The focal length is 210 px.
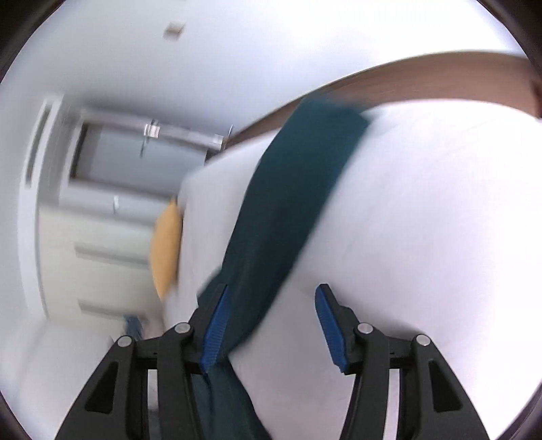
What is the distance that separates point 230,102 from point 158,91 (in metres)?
0.66

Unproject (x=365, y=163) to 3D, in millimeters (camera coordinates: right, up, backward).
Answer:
(69, 52, -135)

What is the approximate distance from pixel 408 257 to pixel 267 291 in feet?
0.43

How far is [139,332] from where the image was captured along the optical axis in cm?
121.6

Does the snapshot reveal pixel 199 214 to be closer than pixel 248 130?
Yes

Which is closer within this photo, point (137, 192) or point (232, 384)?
point (232, 384)

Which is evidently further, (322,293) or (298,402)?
(298,402)

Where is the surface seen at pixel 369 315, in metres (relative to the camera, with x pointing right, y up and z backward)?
(0.061, -0.050, -0.112)

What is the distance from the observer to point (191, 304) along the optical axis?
575mm

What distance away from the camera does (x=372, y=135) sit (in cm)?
13.1

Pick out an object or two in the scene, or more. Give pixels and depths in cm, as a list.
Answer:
- pillow (166, 250): 78.3 cm

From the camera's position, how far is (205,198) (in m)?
0.57

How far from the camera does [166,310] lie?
51.94 inches

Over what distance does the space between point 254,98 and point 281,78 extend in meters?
0.35

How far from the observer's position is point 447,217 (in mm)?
82

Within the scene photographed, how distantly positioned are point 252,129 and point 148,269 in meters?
1.91

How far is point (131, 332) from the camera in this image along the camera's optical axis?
1.20m

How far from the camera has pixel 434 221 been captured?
0.09 metres
